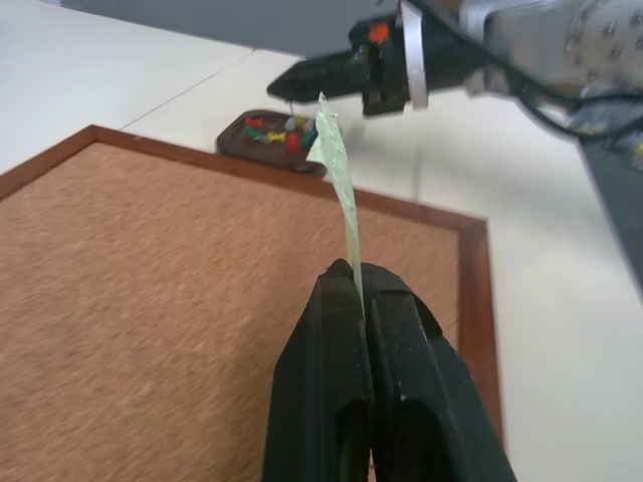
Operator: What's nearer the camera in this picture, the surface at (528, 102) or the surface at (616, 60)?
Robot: Of the surface at (528, 102) and the surface at (616, 60), the shallower in depth is the surface at (616, 60).
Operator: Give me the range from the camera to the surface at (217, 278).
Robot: Measured from the camera, the surface at (217, 278) is 7.6 inches away.
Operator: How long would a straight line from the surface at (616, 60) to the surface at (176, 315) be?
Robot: The surface at (176, 315) lies at a distance from the surface at (616, 60) of about 10.3 inches.
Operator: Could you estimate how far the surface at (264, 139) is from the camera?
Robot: The distance between the lens and the surface at (264, 139) is 12.3 inches.
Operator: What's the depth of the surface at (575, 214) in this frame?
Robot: From where the picture was taken, the surface at (575, 214) is about 11.4 inches away.
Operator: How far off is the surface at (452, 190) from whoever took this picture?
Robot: The camera's distance to the surface at (452, 190) comes out to 11.4 inches.
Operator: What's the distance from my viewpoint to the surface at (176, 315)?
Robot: By my estimate, the surface at (176, 315) is 6.9 inches from the camera.
